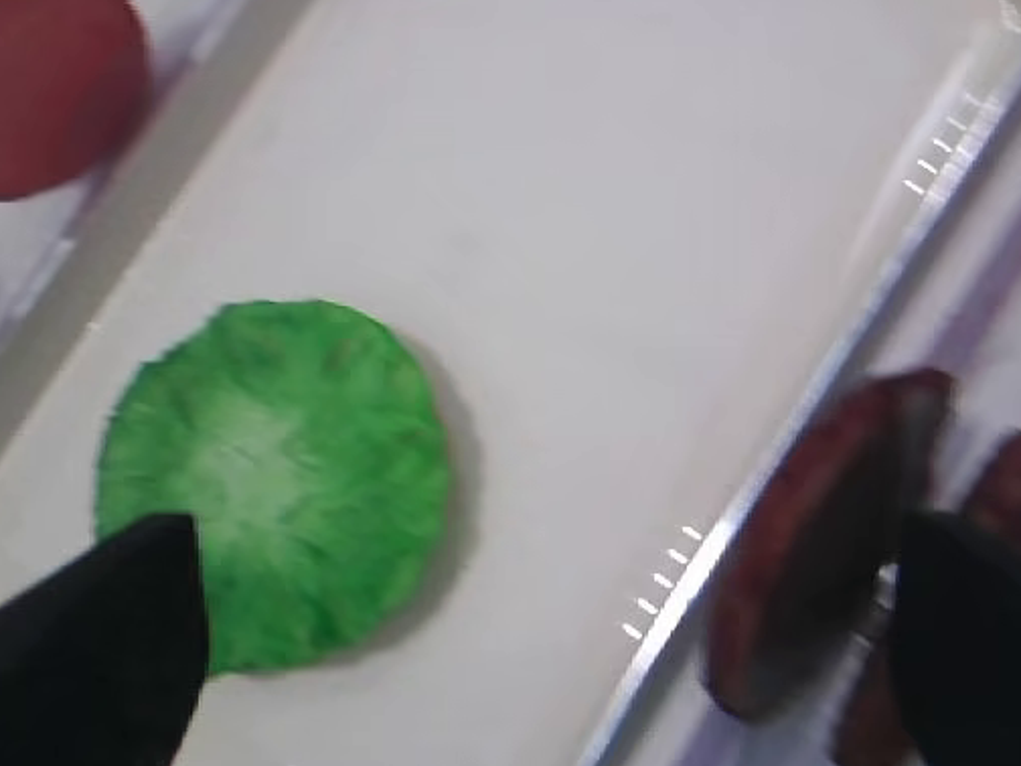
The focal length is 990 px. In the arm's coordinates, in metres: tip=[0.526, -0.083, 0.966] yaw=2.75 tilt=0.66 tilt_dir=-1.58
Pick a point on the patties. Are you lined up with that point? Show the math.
Patties: at (821, 546)
Spot straight below the gripper: (708, 592)
Offset right in the image ~ 0.032 m
Offset up in the image ~ 0.009 m
Image right, in the arm's axes = (cos(yaw), sin(yaw)) = (cos(2.75), sin(2.75)) = (-0.924, 0.382)
Image up, in the arm's axes = (-sin(yaw), cos(yaw)) = (-0.382, -0.924)
Move = offset right * image right + offset up * image up = 0.032 * (-0.924, 0.382) + 0.009 * (-0.382, -0.924) = (-0.033, 0.004) m
New position = tip + move = (0.526, -0.083) + (-0.033, 0.004) = (0.493, -0.079) m
Distance to move = sqrt((-0.033)**2 + 0.004**2) = 0.033 m
Lined up (within 0.02 m)? 0.033 >= 0.02, so no
